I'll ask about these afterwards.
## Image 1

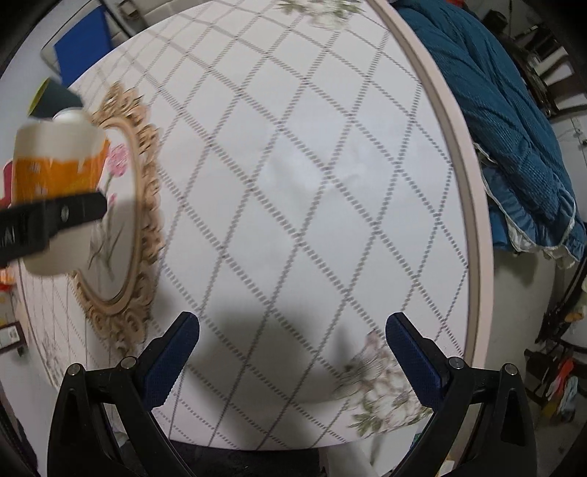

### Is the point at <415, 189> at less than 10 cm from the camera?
no

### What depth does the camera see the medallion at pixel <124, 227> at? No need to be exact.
20 cm

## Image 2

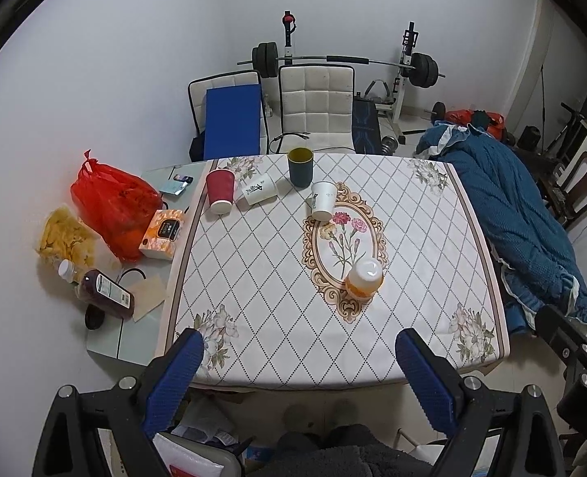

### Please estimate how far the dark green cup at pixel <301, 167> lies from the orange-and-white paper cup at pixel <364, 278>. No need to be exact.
35 cm

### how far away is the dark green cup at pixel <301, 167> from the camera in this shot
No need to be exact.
67 cm

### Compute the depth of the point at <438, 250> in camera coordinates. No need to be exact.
60 cm

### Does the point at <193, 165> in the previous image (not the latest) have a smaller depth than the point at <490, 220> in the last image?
yes

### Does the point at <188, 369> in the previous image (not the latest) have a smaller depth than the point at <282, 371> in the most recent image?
yes

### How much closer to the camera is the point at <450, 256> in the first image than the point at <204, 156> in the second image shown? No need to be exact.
108 cm

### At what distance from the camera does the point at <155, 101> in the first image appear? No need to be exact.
19 cm

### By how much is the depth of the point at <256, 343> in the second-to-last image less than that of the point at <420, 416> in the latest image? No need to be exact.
72 cm

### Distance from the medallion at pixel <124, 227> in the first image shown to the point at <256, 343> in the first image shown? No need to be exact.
19 cm

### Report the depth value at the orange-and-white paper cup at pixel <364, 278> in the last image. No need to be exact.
48 cm

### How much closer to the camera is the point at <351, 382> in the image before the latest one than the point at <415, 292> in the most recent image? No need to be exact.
35 cm

